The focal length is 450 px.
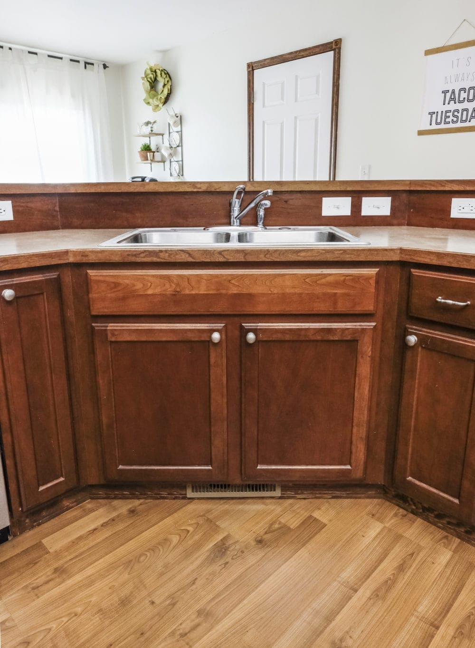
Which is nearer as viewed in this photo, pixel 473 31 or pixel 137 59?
pixel 473 31

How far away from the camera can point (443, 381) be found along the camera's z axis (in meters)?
1.20

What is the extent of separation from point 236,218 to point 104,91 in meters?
4.28

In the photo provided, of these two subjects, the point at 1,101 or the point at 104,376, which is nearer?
the point at 104,376

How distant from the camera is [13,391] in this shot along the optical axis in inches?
46.9

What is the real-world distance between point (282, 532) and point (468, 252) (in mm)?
914

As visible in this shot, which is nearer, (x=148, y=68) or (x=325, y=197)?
(x=325, y=197)

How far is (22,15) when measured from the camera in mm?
3709

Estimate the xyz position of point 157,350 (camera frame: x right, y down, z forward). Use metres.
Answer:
(-0.23, 0.08, 1.28)

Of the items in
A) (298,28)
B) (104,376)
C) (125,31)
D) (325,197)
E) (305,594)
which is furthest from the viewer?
(125,31)

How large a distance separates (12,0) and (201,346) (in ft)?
12.1

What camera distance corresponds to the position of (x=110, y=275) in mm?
1221

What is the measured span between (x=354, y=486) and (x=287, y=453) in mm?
269

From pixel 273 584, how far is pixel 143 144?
4.63m

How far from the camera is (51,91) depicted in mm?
4641

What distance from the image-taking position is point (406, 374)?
4.17 ft

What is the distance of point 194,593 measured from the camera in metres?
1.09

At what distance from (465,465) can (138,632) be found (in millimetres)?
898

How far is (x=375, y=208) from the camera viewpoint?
1697 mm

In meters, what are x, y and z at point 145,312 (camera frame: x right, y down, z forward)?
(-0.26, -0.03, 1.25)

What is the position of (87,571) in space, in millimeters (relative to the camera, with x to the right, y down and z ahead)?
(-390, 644, 1161)

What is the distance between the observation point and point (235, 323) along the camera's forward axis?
1261 mm

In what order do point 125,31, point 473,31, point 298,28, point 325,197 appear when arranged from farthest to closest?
point 125,31
point 298,28
point 473,31
point 325,197
